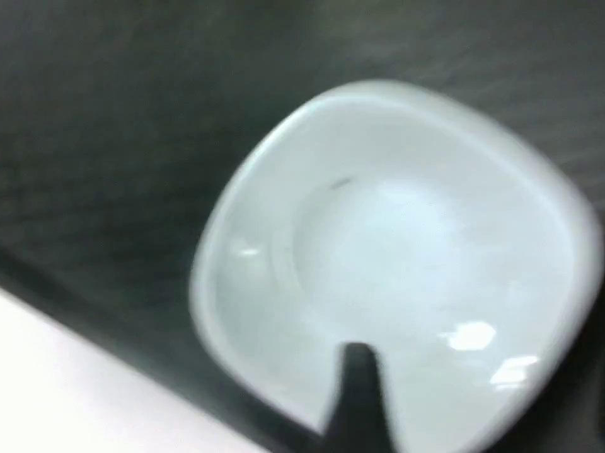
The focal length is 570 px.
Q: What's the distance from my viewpoint to point (99,377)? Answer in centimeters. Return JSON.
A: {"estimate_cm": 23.0}
Q: What's the distance from my viewpoint to the dish at pixel (394,251)? Answer in centimeters. Return JSON.
A: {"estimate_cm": 21.8}
Q: What's the distance from my viewpoint to point (216,306)? Answer in centimeters. Return JSON.
A: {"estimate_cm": 20.4}
Q: What's the distance from my viewpoint to point (12,366)? Answer in centimeters. Return JSON.
A: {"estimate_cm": 22.8}
Q: What's the distance from my viewpoint to point (535,103)? Answer in centimeters. Return JSON.
A: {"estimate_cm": 21.9}
Q: What's the distance from my viewpoint to point (266,212)? Answer in centimeters. Return JSON.
A: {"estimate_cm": 20.4}
Q: What's the depth to point (500,268)? Answer in centimeters. Return JSON.
A: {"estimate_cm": 21.1}
Q: Is point (430,36) more than 10 centimeters from where the picture was taken? Return JSON.
A: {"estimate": true}
